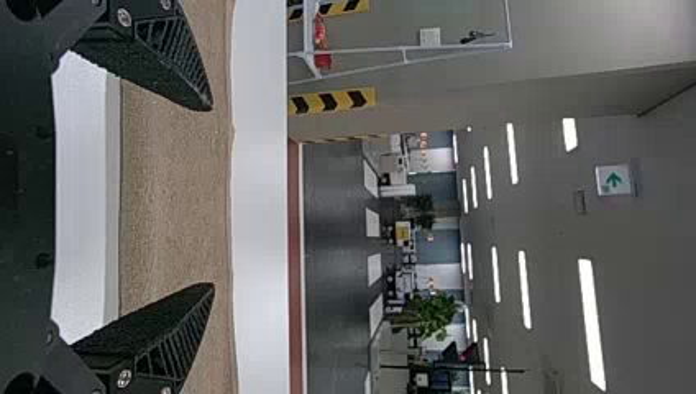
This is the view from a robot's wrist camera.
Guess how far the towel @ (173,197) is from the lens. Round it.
0.3 meters
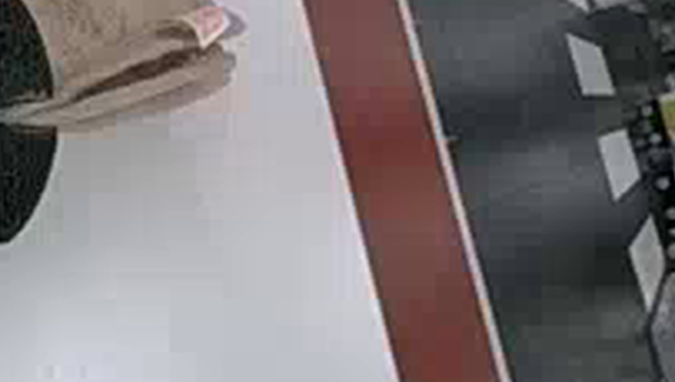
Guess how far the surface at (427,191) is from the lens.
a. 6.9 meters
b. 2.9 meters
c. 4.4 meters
b
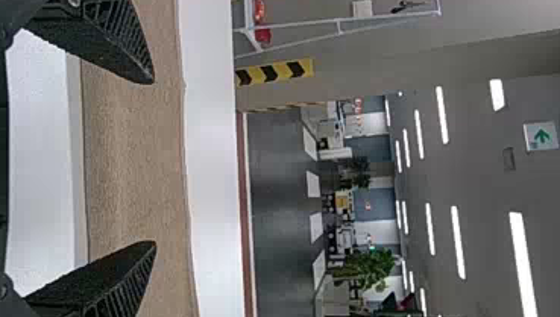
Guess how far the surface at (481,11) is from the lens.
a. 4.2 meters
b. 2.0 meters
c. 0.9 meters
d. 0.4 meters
b
